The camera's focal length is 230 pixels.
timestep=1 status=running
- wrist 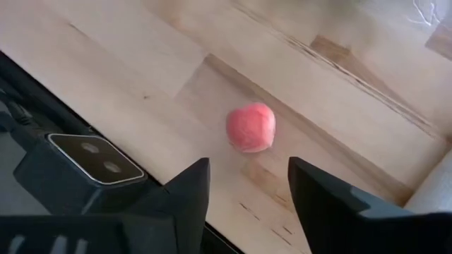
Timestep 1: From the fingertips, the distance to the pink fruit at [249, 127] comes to 0.03 metres.
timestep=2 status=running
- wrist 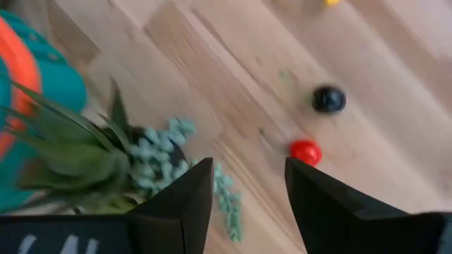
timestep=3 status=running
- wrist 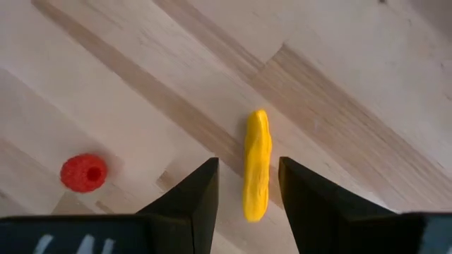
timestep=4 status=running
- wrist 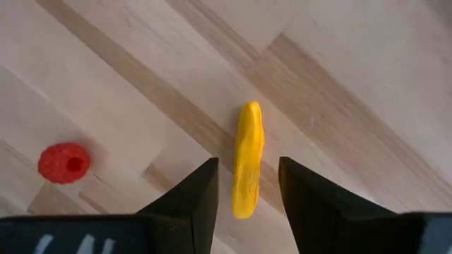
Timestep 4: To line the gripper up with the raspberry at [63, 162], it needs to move 0.10 metres left.
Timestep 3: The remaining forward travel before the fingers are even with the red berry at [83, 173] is 0.02 metres.
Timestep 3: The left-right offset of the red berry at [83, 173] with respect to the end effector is 0.09 metres left.
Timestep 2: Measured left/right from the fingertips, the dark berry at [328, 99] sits 0.06 metres right.
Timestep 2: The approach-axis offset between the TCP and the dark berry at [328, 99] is 0.07 metres.
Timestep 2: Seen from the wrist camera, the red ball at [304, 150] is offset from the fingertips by 0.05 metres right.
